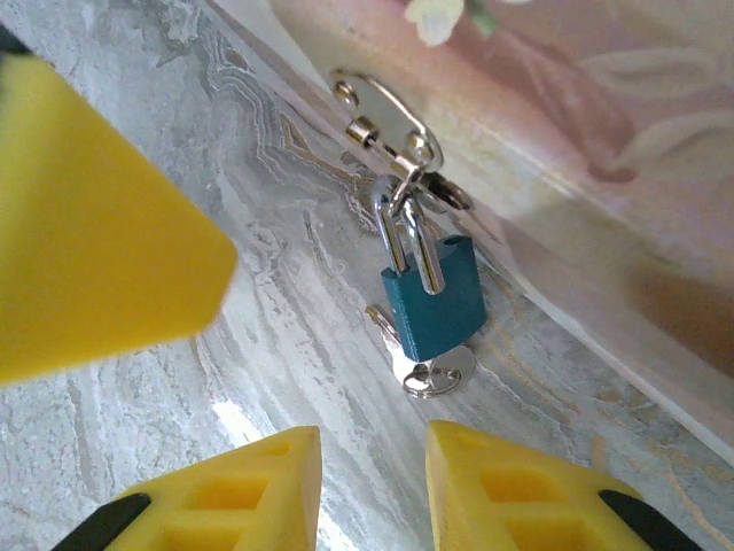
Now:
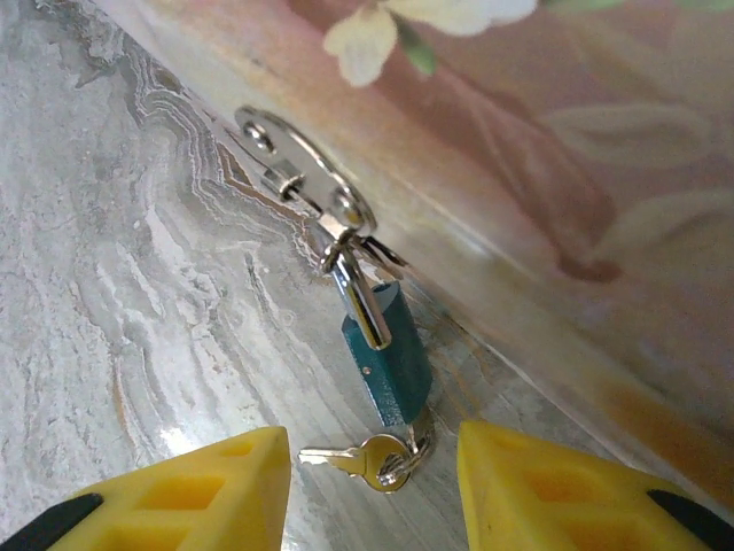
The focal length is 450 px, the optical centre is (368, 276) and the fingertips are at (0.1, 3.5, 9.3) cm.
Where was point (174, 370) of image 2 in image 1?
[240, 311]
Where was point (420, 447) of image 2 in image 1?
[452, 378]
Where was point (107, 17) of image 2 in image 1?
[185, 4]
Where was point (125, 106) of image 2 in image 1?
[199, 82]
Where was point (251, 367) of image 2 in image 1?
[307, 309]
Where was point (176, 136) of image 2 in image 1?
[243, 107]
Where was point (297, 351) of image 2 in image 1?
[347, 296]
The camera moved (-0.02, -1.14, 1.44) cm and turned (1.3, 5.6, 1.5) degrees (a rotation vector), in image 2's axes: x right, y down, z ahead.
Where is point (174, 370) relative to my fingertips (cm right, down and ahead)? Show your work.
Match in image 1: (240, 311)
Lens distortion: small
With the camera's turn undone = (240, 311) rotated by (-1.3, -5.6, -1.5) degrees = (192, 327)
Parallax in y = 327 - 370 = -43 px
Pixels from centre = 327 - 276 = 51 px
Depth = (focal length * move down - pixels from centre * move ahead) / parallax = (450 * (-1.14) - 51 * 1.44) / (-43) = (-513 - 73.44) / (-43) = -586.44 / (-43) = 13.6 cm
Right of the camera = (x - centre x) * depth / focal length = (174 - 368) * 13.6 / 450 = -5.9 cm
Down from the camera = (y - centre y) * depth / focal length = (370 - 276) * 13.6 / 450 = 2.8 cm
From the fingertips = (right, down, depth) - fingertips = (-5.9, 2.8, 13.6) - (0.1, 3.5, 9.3) = (-6.0, -0.7, 4.3) cm
Would closing now pinch that exact spot? no
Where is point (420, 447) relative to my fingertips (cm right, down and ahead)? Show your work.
Match in image 1: (452, 378)
Lens distortion: small
With the camera's turn undone = (452, 378) rotated by (-1.3, -5.6, -1.5) degrees = (410, 386)
Parallax in y = 386 - 447 = -61 px
Pixels from centre = 386 - 276 = 110 px
Depth = (focal length * move down - pixels from centre * move ahead) / parallax = (450 * (-1.14) - 110 * 1.44) / (-61) = (-513 - 158.4) / (-61) = -671.4 / (-61) = 11.0 cm
Right of the camera = (x - centre x) * depth / focal length = (420 - 368) * 11.0 / 450 = 1.3 cm
Down from the camera = (y - centre y) * depth / focal length = (447 - 276) * 11.0 / 450 = 4.2 cm
From the fingertips = (right, down, depth) - fingertips = (1.3, 4.2, 11.0) - (0.1, 3.5, 9.3) = (1.2, 0.7, 1.7) cm
Would closing now pinch that exact spot? maybe
